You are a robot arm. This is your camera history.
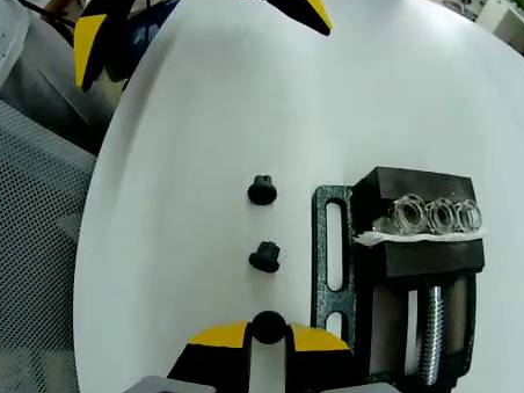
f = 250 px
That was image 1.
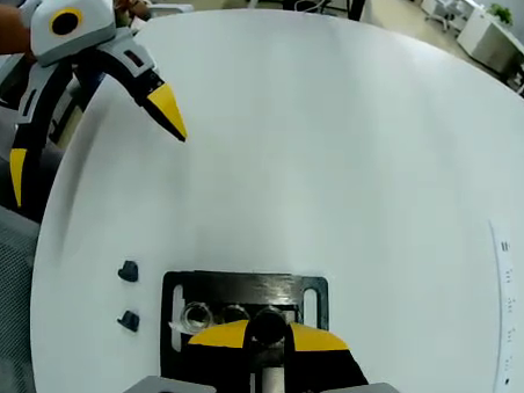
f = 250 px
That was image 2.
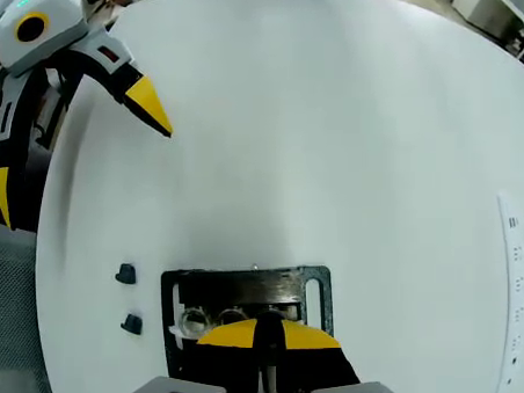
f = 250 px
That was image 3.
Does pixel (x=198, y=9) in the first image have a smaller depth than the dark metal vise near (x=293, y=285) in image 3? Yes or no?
no
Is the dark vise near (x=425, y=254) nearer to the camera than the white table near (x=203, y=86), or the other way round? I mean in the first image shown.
the dark vise
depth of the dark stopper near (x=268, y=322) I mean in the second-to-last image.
10.8 centimetres
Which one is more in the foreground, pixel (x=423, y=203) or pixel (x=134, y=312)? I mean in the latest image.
pixel (x=134, y=312)
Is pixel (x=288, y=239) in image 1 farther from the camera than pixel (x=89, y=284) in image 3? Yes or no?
no
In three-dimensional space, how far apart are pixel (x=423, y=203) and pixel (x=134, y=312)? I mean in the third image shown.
28.9 centimetres
